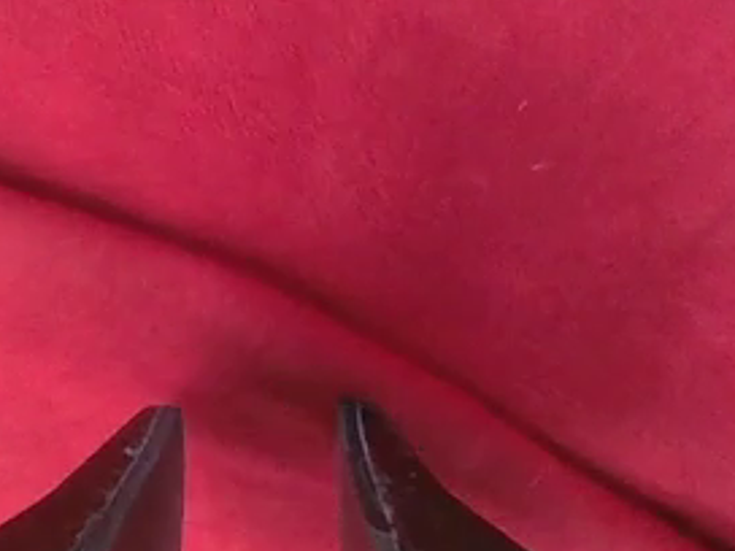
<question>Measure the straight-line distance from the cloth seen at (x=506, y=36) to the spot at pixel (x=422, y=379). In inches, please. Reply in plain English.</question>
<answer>Straight-line distance, the cloth seen at (x=506, y=36) to the spot at pixel (x=422, y=379): 2.0 inches.</answer>
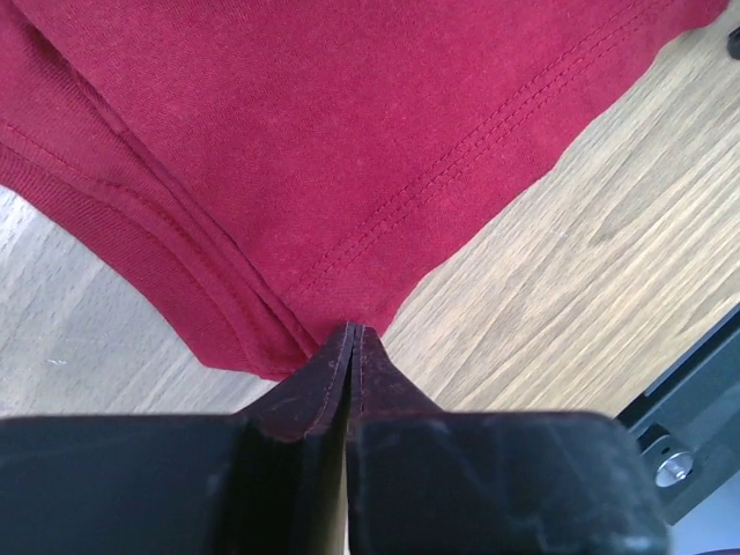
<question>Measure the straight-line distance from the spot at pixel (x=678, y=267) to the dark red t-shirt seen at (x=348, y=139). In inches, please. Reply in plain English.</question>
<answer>Straight-line distance, the spot at pixel (x=678, y=267) to the dark red t-shirt seen at (x=348, y=139): 7.2 inches.</answer>
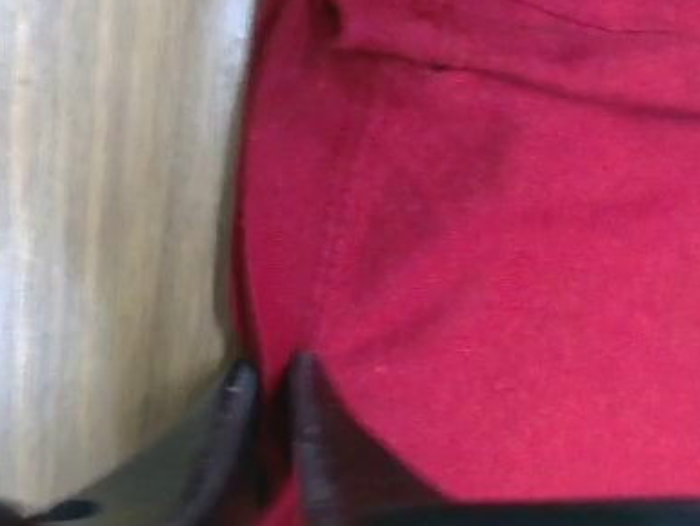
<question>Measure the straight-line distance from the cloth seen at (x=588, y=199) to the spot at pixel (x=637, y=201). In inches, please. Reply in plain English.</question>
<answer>Straight-line distance, the cloth seen at (x=588, y=199) to the spot at pixel (x=637, y=201): 0.5 inches.</answer>
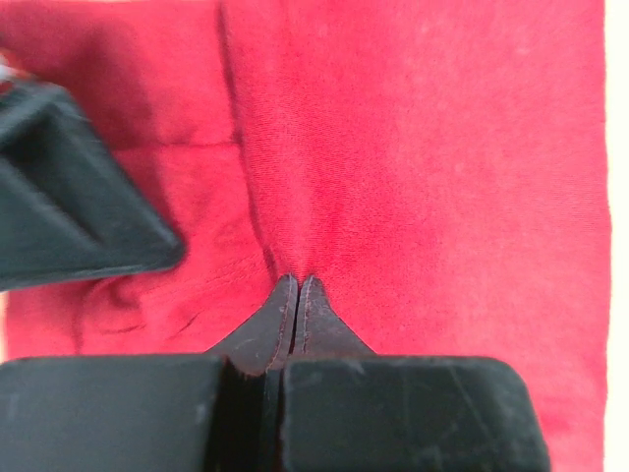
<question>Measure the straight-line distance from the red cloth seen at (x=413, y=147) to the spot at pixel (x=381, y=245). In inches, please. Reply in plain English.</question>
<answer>Straight-line distance, the red cloth seen at (x=413, y=147) to the spot at pixel (x=381, y=245): 1.7 inches.</answer>
